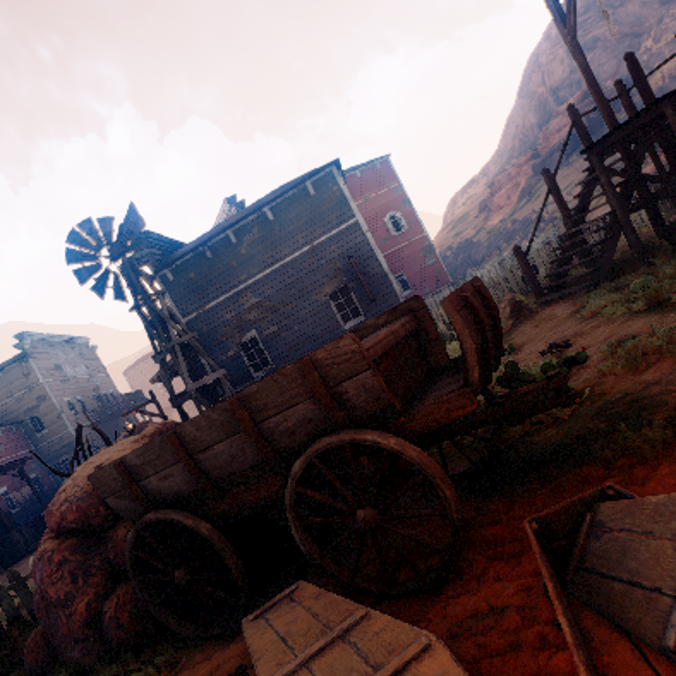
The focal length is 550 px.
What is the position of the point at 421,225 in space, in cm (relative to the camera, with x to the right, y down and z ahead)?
(586, -785, 4150)

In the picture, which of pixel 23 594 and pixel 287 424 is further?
pixel 23 594

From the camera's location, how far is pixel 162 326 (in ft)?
54.0

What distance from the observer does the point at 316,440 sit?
356 cm

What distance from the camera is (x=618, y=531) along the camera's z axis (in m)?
2.46

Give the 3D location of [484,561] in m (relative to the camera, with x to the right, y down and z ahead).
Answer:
(0.89, 1.39, 3.29)

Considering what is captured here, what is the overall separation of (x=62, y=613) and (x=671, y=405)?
5.56m

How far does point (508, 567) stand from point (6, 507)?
36.3m

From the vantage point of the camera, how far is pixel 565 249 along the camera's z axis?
12411mm

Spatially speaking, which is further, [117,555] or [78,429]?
[78,429]

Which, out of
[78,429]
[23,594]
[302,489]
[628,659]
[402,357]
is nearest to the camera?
[628,659]

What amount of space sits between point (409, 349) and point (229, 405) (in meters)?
1.54

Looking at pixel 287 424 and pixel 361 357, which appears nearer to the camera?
pixel 361 357

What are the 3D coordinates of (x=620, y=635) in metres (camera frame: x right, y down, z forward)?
(1.16, 1.23, 2.20)

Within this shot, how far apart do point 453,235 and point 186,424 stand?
6152cm

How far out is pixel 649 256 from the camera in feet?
37.2

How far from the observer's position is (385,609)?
130 inches

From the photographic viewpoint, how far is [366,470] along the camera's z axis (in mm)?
3468

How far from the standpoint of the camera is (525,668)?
2263 millimetres

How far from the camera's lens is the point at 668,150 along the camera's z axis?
37.4ft

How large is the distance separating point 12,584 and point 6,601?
0.27 meters

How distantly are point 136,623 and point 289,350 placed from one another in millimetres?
16876

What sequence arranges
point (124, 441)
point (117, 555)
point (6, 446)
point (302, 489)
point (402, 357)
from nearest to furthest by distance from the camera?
1. point (302, 489)
2. point (402, 357)
3. point (117, 555)
4. point (124, 441)
5. point (6, 446)
